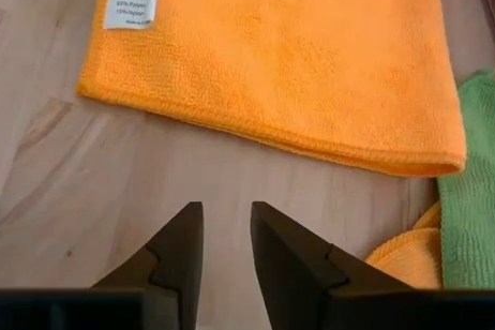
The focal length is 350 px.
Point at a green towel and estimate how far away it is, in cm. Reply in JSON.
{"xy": [493, 195], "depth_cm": 16.9}
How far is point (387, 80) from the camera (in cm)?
18.4
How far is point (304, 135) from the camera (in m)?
0.16
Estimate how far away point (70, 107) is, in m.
0.15
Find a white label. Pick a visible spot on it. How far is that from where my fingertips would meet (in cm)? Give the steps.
Where the fingertips would meet: at (232, 214), depth: about 10.9 cm
White label: at (131, 1), depth: about 15.7 cm
Forward = object depth - fingertip depth = 15.7 - 10.9 = 4.8 cm
Right of the fingertips: about -4.1 cm
Down from the fingertips: about -8.8 cm
Total distance = sqrt(forward^2 + right^2 + down^2) = sqrt(4.8^2 + (-4.1)^2 + (-8.8)^2) = 10.8 cm
